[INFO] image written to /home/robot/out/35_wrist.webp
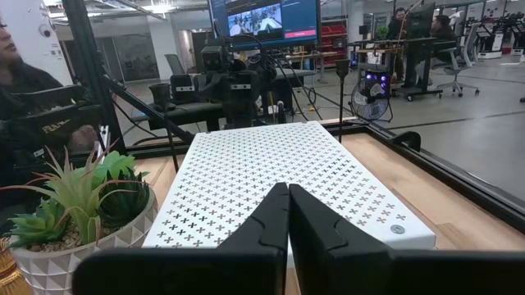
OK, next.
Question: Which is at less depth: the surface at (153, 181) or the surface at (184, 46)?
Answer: the surface at (153, 181)

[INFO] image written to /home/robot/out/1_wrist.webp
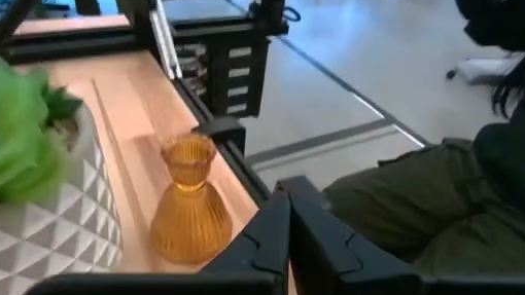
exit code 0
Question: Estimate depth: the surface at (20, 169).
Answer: 14 cm

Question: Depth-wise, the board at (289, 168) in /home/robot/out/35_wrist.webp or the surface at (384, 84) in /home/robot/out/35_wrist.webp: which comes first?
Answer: the board at (289, 168) in /home/robot/out/35_wrist.webp

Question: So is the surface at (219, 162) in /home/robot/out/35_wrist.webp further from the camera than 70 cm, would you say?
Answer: no

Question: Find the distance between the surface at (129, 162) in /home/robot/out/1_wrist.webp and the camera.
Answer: 37 cm

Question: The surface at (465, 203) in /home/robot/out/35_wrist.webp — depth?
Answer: 45 cm

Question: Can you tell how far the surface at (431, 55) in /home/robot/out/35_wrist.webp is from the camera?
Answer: 395 cm

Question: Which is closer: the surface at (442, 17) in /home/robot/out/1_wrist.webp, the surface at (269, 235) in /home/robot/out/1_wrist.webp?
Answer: the surface at (269, 235) in /home/robot/out/1_wrist.webp

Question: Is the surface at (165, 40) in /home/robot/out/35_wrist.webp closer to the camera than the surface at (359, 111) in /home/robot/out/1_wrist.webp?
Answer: no

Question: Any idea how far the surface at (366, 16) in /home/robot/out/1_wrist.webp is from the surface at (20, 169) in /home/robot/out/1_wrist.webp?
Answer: 444 cm

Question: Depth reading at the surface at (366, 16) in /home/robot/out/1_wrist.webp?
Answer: 405 cm

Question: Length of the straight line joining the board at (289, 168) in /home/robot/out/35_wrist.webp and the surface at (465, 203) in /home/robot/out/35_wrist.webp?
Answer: 35 cm

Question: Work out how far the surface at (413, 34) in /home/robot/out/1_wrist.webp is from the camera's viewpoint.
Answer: 366 cm

